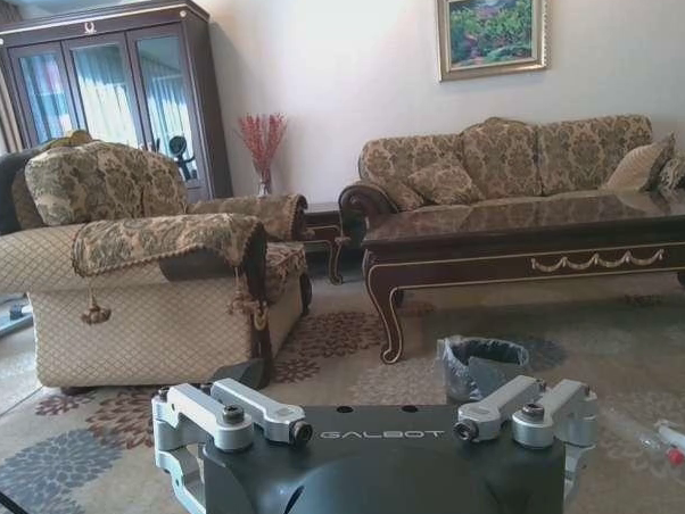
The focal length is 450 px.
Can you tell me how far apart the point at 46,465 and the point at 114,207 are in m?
0.933

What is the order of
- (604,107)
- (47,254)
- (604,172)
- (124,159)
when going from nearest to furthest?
(47,254)
(124,159)
(604,172)
(604,107)

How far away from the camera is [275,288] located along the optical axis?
5.942 feet

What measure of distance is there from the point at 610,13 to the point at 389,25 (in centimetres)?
159.4

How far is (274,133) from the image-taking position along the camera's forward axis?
361.1 cm

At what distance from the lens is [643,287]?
237.1 centimetres

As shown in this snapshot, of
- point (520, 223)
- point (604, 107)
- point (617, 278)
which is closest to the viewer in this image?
point (520, 223)

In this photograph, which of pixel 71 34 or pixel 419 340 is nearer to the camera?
pixel 419 340

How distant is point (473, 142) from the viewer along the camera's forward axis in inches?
129.90

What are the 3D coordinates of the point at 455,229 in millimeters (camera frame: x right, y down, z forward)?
(434, -107, 1724)

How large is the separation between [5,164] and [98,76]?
87.66 inches

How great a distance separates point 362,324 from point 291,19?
8.393ft

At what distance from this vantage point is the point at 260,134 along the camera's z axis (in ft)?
11.685

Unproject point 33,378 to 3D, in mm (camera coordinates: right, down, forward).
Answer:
(-1363, 535, 1962)

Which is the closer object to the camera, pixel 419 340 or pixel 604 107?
pixel 419 340

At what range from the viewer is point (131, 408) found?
1.619 m

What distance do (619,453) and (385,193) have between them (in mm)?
1999

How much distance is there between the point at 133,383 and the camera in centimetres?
170.1

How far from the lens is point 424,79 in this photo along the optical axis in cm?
348.5

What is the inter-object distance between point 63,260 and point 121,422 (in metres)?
0.584

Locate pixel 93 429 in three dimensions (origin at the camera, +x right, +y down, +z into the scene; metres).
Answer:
(-0.841, 0.584, 1.502)

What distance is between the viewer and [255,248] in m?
1.607

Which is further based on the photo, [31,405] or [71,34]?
[71,34]
